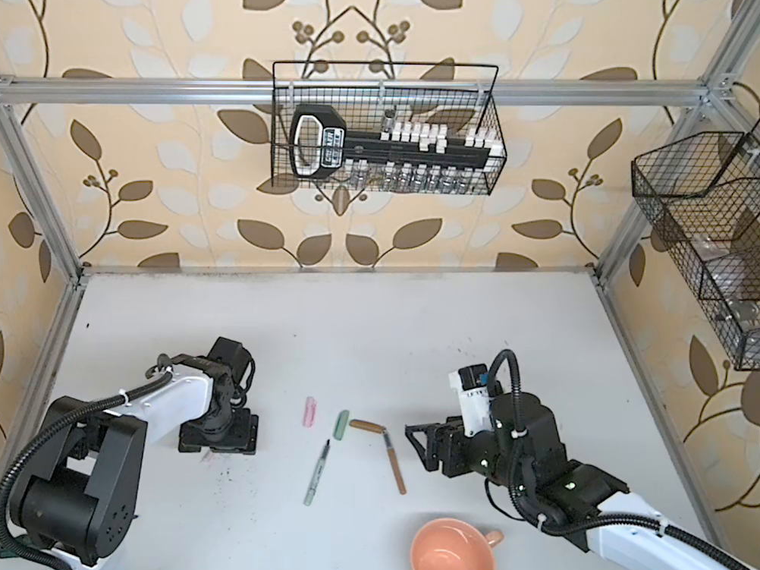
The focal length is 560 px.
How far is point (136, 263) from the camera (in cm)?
126.0
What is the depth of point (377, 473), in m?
0.927
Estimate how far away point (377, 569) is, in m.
0.833
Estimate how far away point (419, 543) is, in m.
0.798
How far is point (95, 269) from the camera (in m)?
1.265
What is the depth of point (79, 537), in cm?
48.5
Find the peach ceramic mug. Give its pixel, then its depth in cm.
(451, 560), 83.5 cm
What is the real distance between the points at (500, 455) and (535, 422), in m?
0.066
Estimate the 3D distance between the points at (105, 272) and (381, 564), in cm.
84.3
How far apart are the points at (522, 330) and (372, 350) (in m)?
0.300
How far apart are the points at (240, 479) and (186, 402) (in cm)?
32.6
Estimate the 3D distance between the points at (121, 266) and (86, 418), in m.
0.798
